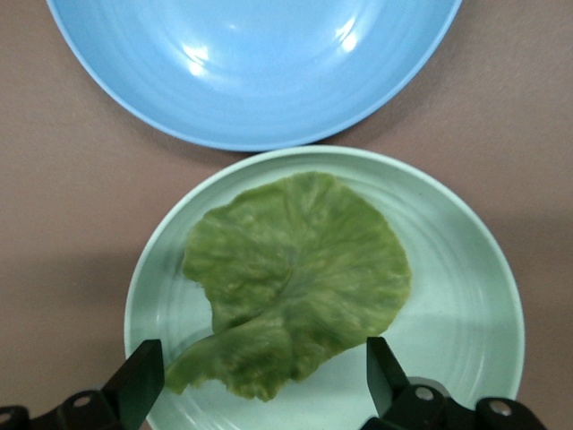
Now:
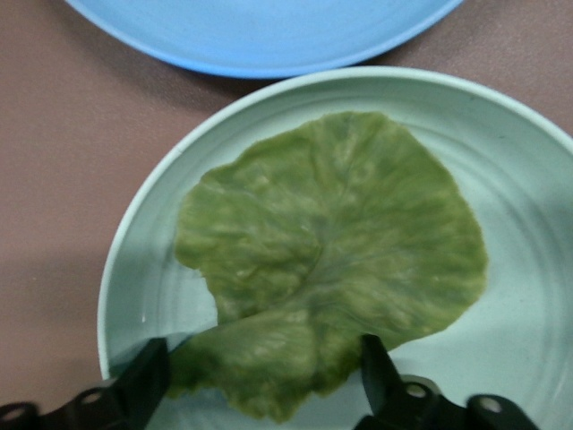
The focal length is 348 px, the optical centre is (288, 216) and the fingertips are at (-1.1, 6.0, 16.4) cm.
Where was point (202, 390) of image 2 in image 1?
[205, 380]
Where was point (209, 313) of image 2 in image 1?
[206, 315]
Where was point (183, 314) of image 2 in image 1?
[187, 315]
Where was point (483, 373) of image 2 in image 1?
[414, 356]
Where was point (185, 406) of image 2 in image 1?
[191, 392]
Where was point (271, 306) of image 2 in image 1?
[253, 311]
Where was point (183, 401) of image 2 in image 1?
[188, 389]
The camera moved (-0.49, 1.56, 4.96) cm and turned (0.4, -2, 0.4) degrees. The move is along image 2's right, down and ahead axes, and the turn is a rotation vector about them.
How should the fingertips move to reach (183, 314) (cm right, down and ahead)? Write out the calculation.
Match in image 1: (187, 315)
Lens distortion: small
Corrected for the turn = (187, 315) rotated by (-0.4, 2, -0.4) degrees = (201, 317)
Shift in x = 201 − 183 = 18 px
Pixels from centre = 201 − 288 = -87 px
Depth = (focal length × move right − pixels from centre × move ahead) ÷ shift = (348 × (-0.49) − (-87) × 4.96) ÷ 18 = (-170.52 − (-431.52)) ÷ 18 = 261 ÷ 18 = 14.5 cm
Right of the camera = (x − centre x) × depth ÷ focal length = (183 − 288) × 14.5 ÷ 348 = -4.4 cm
Down from the camera = (y − centre y) × depth ÷ focal length = (314 − 216) × 14.5 ÷ 348 = 4.1 cm
Offset = (right, down, depth) − fingertips = (-4.4, 4.1, 14.5) − (-1.1, 6.0, 16.4) = (-3.3, -1.9, -1.9) cm
Would closing now pinch that exact spot? no
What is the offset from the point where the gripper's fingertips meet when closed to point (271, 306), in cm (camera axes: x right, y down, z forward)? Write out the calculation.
Match in image 1: (253, 311)
Lens distortion: small
Corrected for the turn = (253, 311) rotated by (-0.4, 2, -0.4) degrees = (266, 314)
Shift in y = 314 − 306 = 8 px, too small to triangulate
Estimated depth ≈ 14.1 cm
Right of the camera = (x − centre x) × depth ÷ focal length = (271 − 288) × 14.1 ÷ 348 = -0.7 cm
Down from the camera = (y − centre y) × depth ÷ focal length = (306 − 216) × 14.1 ÷ 348 = 3.6 cm
Offset = (right, down, depth) − fingertips = (-0.7, 3.6, 14.1) − (-1.1, 6.0, 16.4) = (0.4, -2.4, -2.3) cm
Would closing now pinch that exact spot? no
